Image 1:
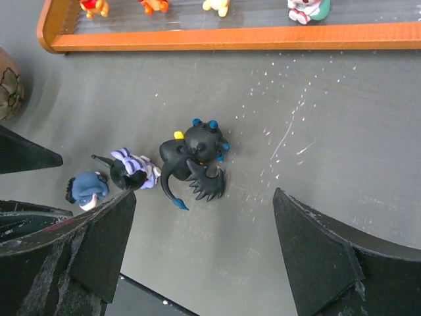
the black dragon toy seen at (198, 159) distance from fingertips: 8.6 cm.
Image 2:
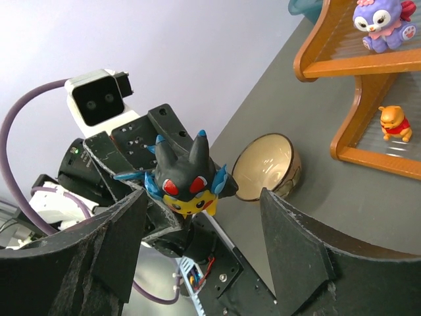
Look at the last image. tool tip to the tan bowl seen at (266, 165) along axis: 21.7 cm.
